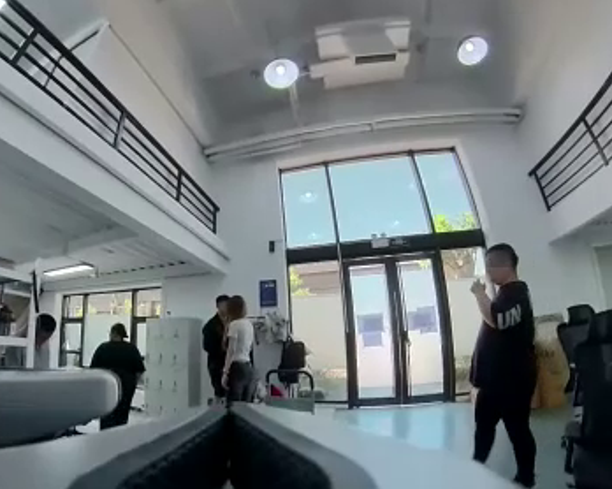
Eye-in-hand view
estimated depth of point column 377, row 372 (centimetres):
432
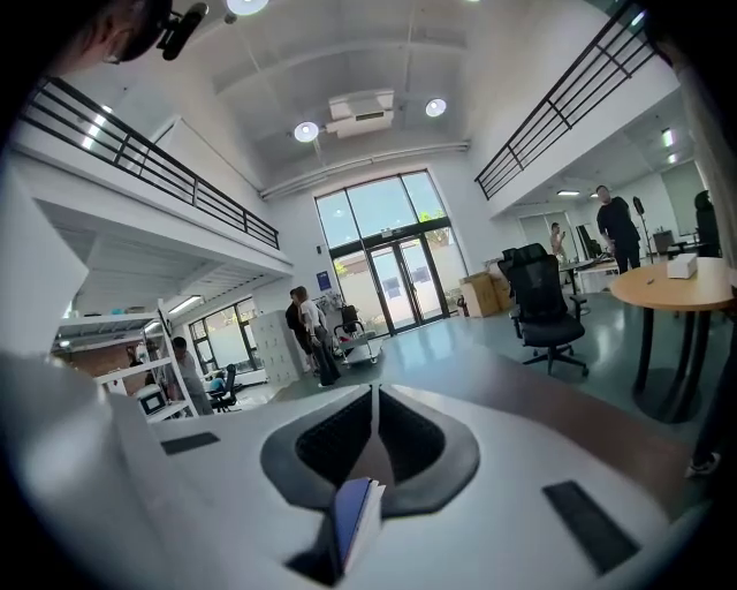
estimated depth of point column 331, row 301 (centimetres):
420
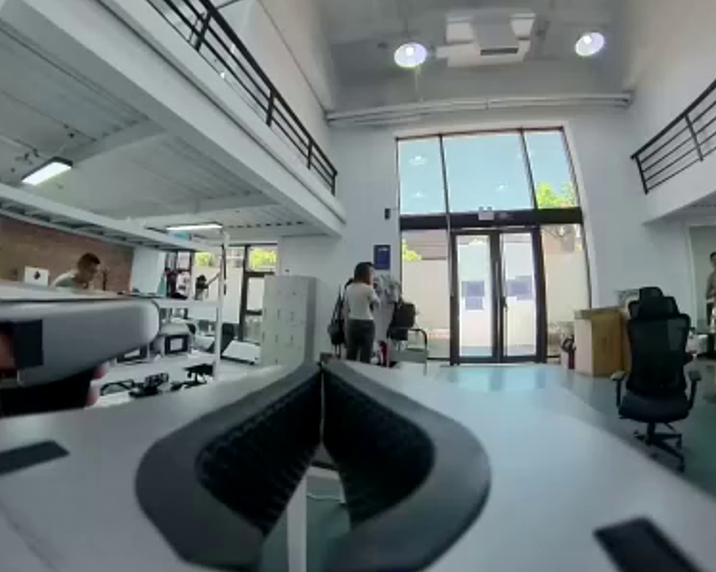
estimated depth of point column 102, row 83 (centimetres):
109
